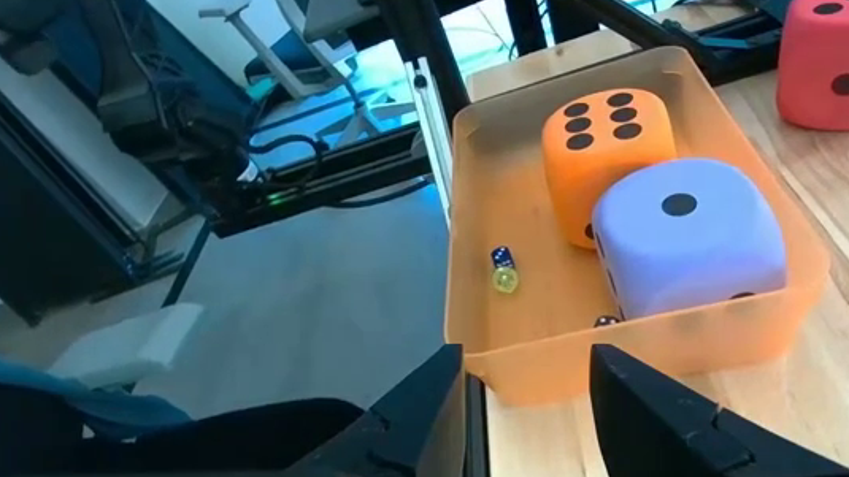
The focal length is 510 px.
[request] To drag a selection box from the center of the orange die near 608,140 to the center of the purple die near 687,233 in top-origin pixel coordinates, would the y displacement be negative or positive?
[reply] Positive
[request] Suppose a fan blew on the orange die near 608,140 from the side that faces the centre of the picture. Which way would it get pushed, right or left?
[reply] Right
